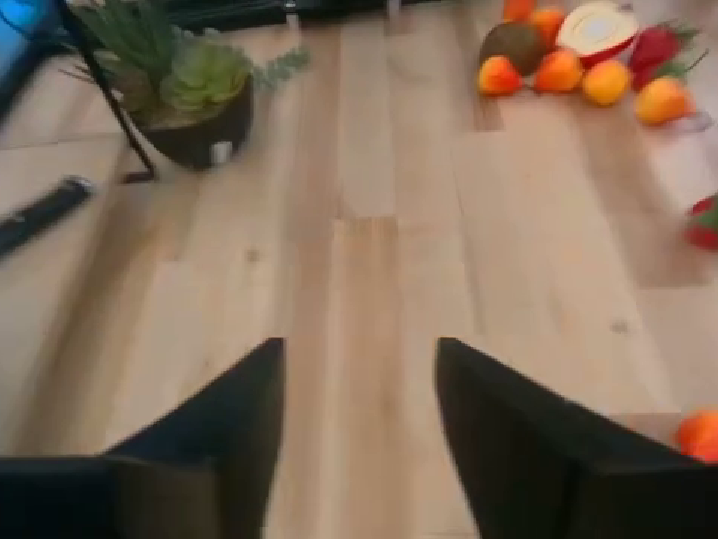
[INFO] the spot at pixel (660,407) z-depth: 25cm
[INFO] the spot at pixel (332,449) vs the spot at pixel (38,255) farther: the spot at pixel (38,255)
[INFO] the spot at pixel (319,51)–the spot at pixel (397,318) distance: 32cm
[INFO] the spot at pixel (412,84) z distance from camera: 44cm
